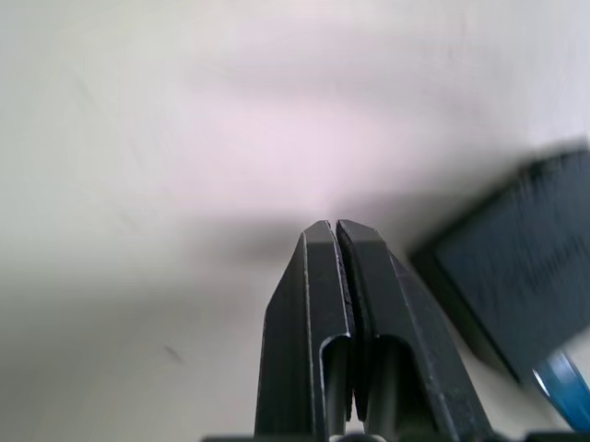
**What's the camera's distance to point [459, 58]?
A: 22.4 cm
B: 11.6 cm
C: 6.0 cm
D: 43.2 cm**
B

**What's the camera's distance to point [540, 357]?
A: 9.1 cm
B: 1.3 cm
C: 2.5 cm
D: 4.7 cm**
A

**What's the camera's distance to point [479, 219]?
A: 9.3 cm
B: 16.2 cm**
A

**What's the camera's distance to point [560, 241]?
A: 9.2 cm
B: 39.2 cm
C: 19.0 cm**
A

